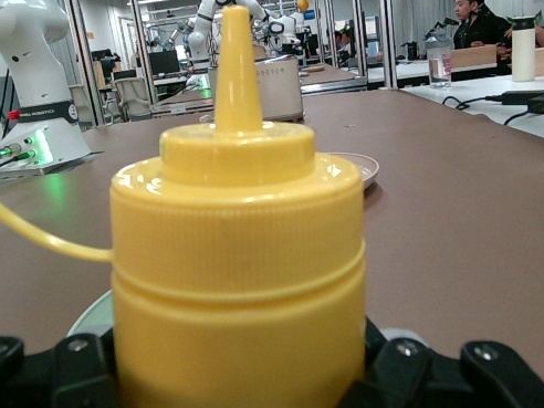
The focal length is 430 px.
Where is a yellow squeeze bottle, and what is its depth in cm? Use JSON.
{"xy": [239, 264], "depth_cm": 7.9}
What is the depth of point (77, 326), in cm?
30.2
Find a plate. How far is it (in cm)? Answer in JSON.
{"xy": [368, 167], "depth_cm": 61.9}
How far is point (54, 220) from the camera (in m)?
0.623
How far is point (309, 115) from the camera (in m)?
1.273
